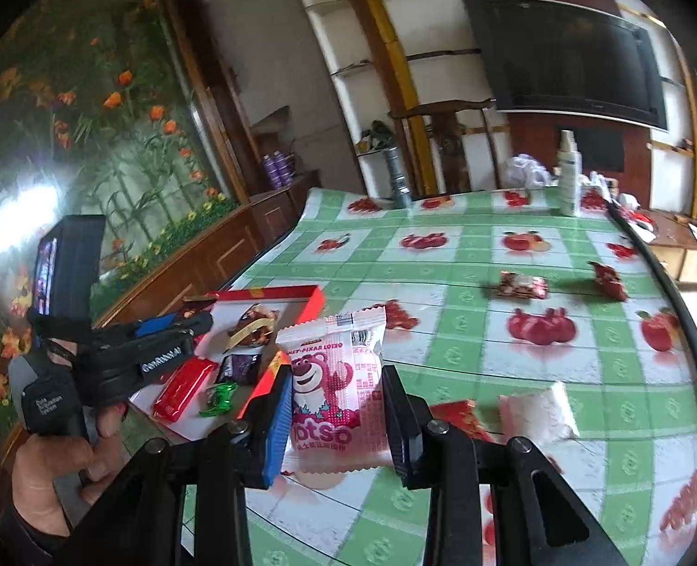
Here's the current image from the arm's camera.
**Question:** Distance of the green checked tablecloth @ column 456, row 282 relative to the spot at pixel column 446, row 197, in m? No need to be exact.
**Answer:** 0.36

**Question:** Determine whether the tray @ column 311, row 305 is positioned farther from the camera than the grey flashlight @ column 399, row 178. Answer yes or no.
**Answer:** no

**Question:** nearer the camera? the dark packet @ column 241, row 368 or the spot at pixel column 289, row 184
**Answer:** dark packet @ column 241, row 368

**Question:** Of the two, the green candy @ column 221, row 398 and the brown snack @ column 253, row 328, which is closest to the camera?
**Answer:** green candy

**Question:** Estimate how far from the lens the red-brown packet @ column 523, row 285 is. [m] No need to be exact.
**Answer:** 0.29

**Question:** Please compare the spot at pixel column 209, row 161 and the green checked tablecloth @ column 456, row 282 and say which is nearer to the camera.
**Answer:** green checked tablecloth @ column 456, row 282

